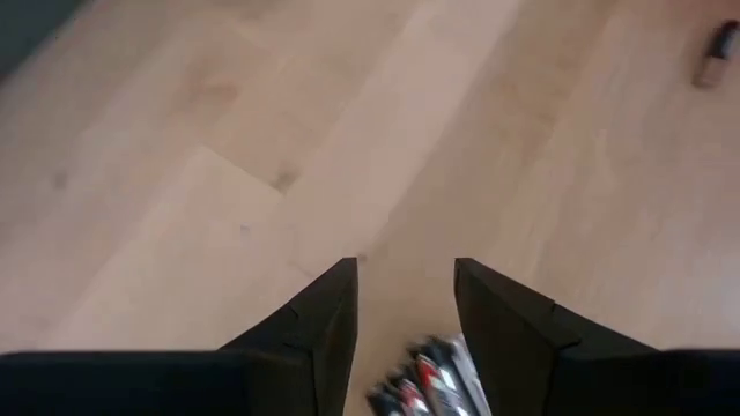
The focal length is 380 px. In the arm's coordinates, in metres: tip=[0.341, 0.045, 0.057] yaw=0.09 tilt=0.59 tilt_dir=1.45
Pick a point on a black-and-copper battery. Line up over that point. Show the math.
Black-and-copper battery: pixel (712, 65)
Where the gripper would land: (377, 284)
Error right in the image ≈ 0.193 m
Error up in the image ≈ 0.123 m
Image right, in the arm's axes = (cos(yaw), sin(yaw)) = (cos(0.09), sin(0.09)) = (0.996, 0.090)
Image up, in the arm's axes = (-sin(yaw), cos(yaw)) = (-0.090, 0.996)
Move = error right * image right + error up * image up = 0.193 * (0.996, 0.090) + 0.123 * (-0.090, 0.996) = (0.181, 0.140) m
Target = tip + move = (0.341, 0.045) + (0.181, 0.140) = (0.522, 0.185) m
Distance to move = sqrt(0.181^2 + 0.140^2) = 0.229 m
Lined up before moving (within 0.02 m)? 0.229 >= 0.02, so no
